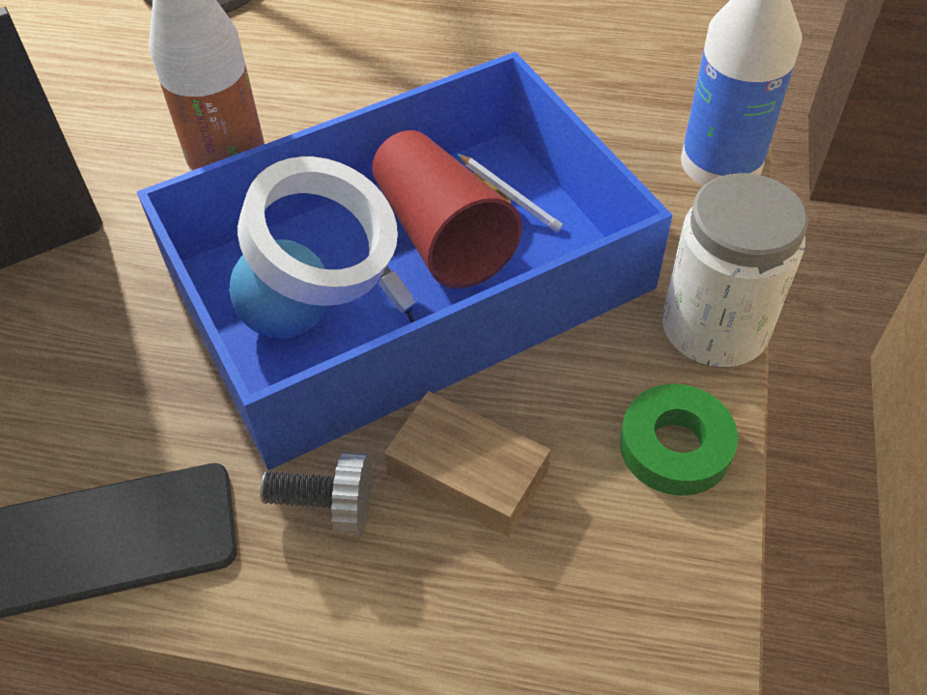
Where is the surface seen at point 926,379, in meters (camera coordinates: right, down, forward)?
(0.618, 0.043, 1.298)

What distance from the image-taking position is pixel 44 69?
2.827 feet

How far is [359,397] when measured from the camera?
607 millimetres

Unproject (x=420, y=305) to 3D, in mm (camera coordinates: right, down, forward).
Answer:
(-30, -30, 689)

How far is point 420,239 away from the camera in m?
0.639

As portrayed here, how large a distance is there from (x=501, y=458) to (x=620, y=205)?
21.2 centimetres

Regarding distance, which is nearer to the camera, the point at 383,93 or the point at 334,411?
the point at 334,411

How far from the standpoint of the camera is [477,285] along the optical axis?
0.699 meters

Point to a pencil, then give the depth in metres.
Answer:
(512,193), 0.720 metres

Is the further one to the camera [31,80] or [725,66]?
[725,66]

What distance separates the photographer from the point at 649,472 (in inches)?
23.27

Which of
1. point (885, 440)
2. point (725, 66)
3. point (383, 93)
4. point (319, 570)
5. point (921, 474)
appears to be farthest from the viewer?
point (885, 440)

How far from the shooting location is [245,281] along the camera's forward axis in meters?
0.629

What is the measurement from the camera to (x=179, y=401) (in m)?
0.648

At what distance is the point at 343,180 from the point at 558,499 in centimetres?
25.3

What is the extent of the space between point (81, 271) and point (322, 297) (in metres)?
0.218

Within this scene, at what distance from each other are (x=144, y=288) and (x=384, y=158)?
19.9 centimetres

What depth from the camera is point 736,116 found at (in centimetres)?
69.8
